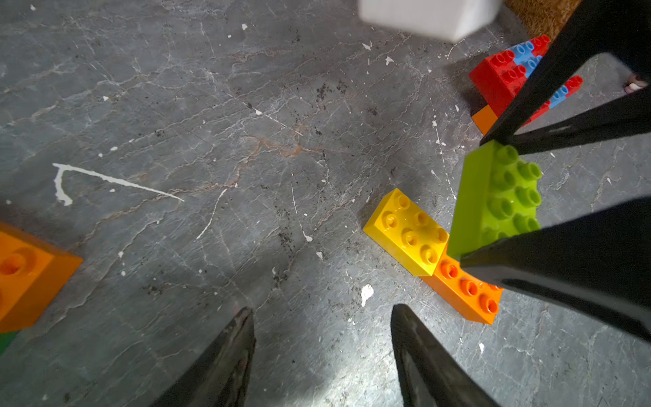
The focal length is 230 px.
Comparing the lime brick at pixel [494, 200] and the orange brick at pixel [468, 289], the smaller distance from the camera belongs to the lime brick.
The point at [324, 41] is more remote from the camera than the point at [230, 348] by 133 mm.
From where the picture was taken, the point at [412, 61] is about 231 mm away.
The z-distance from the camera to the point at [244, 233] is 142 mm.
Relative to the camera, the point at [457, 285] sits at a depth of 149 mm.
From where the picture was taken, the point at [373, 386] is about 135 mm away.
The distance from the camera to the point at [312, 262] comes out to 148 mm.
